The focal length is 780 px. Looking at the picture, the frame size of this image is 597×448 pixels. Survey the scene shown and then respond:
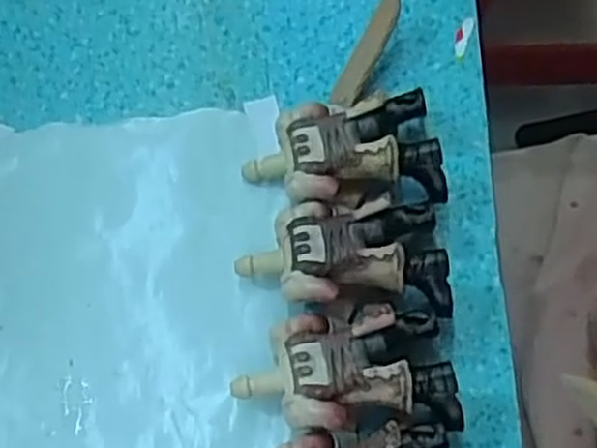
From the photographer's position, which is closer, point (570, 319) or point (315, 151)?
point (315, 151)

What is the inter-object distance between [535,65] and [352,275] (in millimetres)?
838

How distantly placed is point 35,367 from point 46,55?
0.113 meters

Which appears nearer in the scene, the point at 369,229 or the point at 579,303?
the point at 369,229

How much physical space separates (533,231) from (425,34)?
0.555 ft

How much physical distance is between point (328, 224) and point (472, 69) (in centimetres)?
8.7

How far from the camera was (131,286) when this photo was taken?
23.7 cm

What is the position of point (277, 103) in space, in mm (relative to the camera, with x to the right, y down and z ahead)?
(-8, -41, 270)

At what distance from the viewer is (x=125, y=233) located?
0.244 metres

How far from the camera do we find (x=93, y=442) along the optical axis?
218mm

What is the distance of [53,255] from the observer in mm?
241

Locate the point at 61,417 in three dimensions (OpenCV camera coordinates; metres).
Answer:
(-0.070, 0.057, 0.221)

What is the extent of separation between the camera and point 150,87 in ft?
0.886

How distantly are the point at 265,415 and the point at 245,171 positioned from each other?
0.079m

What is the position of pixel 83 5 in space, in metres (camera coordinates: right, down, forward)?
(-0.078, -0.079, 0.283)

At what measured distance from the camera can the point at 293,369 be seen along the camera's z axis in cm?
21.2

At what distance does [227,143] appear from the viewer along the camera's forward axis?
26.1 centimetres

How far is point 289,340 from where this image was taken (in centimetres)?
21.7

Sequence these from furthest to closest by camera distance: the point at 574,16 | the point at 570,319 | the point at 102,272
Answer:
the point at 574,16 → the point at 570,319 → the point at 102,272

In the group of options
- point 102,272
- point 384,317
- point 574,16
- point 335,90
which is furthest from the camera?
point 574,16

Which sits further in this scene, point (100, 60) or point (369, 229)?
point (100, 60)

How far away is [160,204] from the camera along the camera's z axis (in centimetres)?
24.9

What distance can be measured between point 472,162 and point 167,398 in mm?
125
